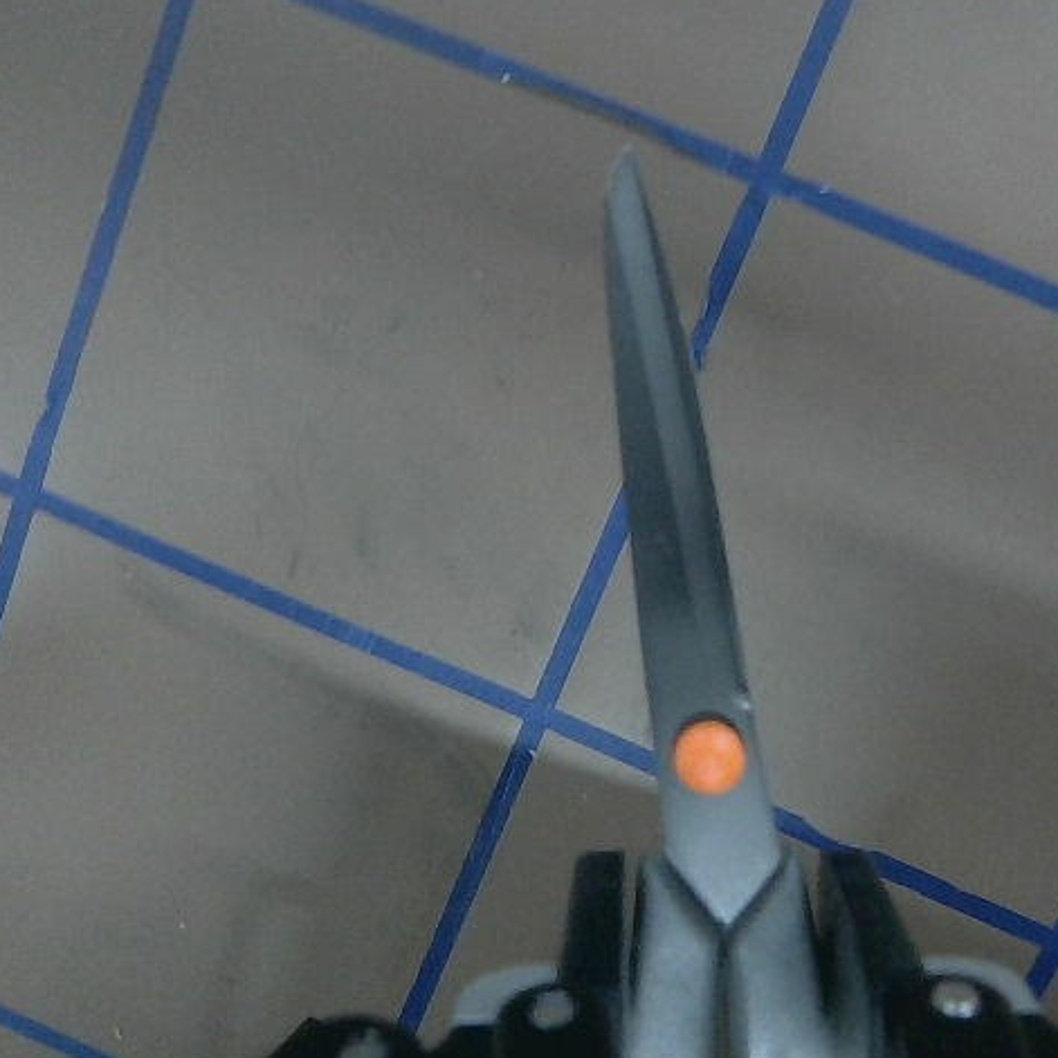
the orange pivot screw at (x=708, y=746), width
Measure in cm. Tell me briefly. Maybe 1.0cm.
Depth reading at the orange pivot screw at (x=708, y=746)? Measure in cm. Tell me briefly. Its depth is about 14.4cm.
